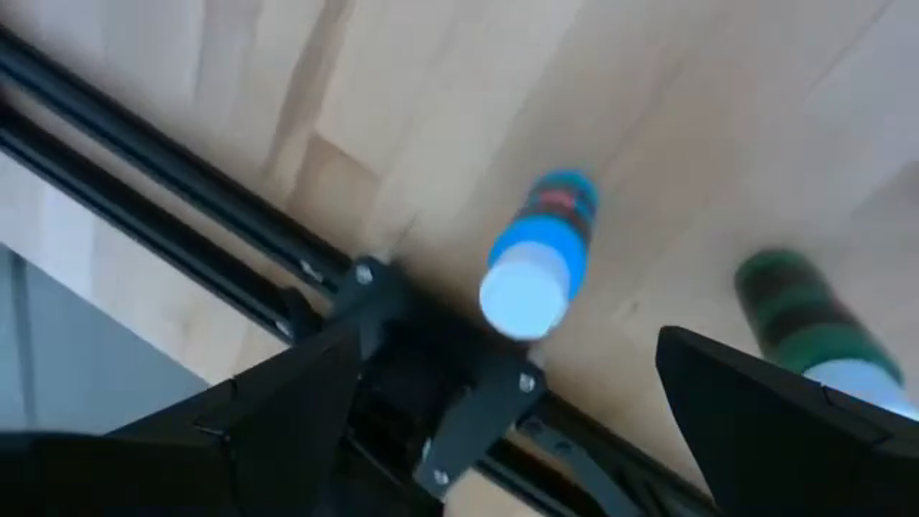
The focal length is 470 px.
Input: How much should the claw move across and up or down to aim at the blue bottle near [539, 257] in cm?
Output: 1.4 right; 0.6 up
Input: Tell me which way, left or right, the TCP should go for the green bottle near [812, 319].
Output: right
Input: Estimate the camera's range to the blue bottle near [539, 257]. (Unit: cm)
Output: 14.9
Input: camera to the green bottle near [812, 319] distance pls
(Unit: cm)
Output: 16.0
